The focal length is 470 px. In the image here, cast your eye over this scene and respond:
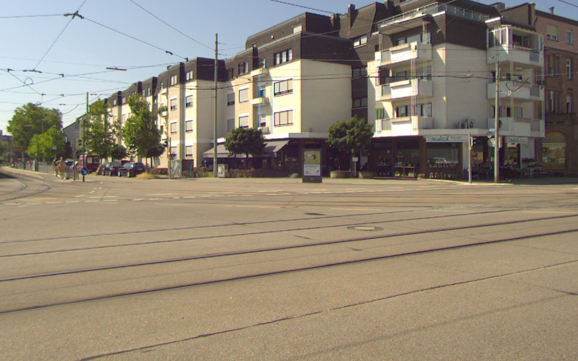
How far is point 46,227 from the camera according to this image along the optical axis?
945 cm

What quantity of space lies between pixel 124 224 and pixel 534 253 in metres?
7.72

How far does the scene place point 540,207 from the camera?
48.7 ft

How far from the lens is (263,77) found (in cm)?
4542

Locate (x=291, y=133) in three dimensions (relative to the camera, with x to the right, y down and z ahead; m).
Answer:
(0.14, -3.91, 39.83)

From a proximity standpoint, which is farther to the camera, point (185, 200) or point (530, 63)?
point (530, 63)

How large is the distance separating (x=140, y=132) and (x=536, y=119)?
3449 cm

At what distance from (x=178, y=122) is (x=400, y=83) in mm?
26261

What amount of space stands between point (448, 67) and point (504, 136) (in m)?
7.03

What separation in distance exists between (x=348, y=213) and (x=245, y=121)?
35534mm

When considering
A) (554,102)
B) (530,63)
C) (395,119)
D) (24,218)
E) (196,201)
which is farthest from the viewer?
(554,102)

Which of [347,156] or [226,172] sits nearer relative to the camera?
[226,172]

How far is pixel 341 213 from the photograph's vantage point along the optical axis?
1276cm

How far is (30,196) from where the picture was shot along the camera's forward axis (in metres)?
16.9

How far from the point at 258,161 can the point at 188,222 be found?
36774 millimetres

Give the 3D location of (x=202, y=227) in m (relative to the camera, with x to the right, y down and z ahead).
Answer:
(-1.88, 0.97, 9.97)

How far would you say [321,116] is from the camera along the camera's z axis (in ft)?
141

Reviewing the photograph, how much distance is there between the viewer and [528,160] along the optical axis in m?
43.0

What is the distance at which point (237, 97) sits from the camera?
160 feet

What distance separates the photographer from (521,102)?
4364cm

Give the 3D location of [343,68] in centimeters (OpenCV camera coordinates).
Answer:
(507, -1013, 4437)

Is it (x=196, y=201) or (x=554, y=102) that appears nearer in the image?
(x=196, y=201)

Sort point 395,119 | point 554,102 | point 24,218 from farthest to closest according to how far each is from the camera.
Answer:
point 554,102, point 395,119, point 24,218
